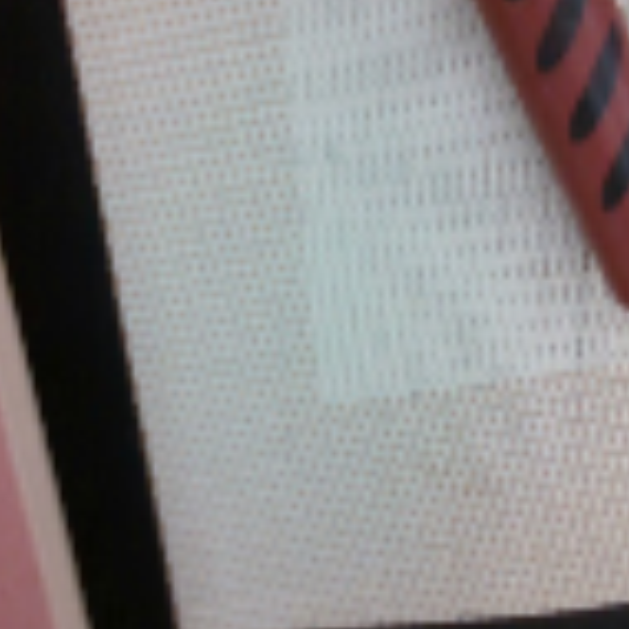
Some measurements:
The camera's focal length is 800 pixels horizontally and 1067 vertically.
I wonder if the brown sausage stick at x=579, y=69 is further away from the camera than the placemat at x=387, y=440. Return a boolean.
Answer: False
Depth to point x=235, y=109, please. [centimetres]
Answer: About 16.6 centimetres
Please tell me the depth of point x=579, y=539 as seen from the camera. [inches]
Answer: About 7.7 inches
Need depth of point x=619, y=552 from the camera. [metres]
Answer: About 0.198 metres
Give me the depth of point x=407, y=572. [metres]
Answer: About 0.198 metres
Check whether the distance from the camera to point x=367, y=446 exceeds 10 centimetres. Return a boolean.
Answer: True
